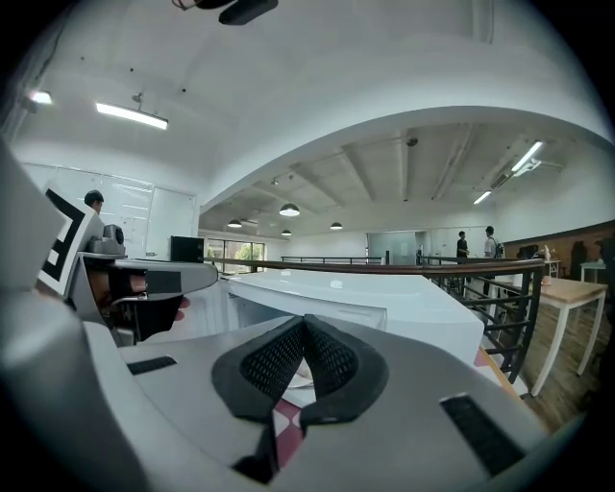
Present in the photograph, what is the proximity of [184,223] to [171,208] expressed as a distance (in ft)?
1.56

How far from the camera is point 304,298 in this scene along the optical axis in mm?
203

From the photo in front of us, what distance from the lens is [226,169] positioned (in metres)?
2.42

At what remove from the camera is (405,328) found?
0.403ft

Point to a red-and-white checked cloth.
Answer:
[287, 418]

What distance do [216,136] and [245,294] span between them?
377.8 cm

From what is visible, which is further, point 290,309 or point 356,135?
point 356,135

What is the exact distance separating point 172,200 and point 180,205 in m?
0.21

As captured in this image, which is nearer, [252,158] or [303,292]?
[303,292]

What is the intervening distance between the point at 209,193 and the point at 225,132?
4.536ft

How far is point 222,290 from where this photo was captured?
31.0 cm

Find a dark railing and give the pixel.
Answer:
[499, 289]

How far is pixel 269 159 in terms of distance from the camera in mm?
1639

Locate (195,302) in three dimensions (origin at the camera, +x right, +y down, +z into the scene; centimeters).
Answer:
(-24.1, 12.7, 26.1)

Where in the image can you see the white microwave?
(384, 298)

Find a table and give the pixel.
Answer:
(578,289)

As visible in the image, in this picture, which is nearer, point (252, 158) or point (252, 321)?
point (252, 321)

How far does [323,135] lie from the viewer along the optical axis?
121.0 centimetres

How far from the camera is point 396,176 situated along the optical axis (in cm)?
414.1

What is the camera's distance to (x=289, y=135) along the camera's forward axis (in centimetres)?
148.0

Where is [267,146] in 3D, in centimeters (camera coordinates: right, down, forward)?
(-51.1, -131.2, 170.8)
